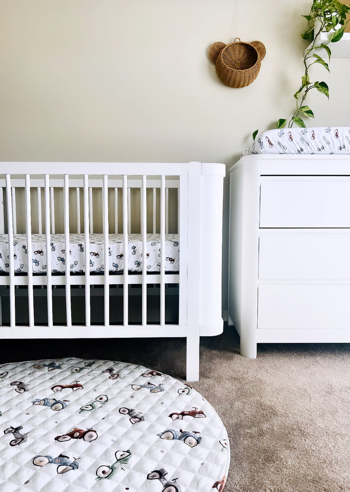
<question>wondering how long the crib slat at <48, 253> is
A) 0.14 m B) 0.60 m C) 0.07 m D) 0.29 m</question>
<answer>B)</answer>
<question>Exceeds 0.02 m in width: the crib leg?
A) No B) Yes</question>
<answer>B)</answer>
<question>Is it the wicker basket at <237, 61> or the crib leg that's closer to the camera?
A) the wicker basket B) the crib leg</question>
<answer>B)</answer>
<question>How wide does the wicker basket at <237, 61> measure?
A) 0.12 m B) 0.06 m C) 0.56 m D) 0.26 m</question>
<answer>D)</answer>
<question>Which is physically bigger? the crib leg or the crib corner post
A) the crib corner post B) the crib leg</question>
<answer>A)</answer>
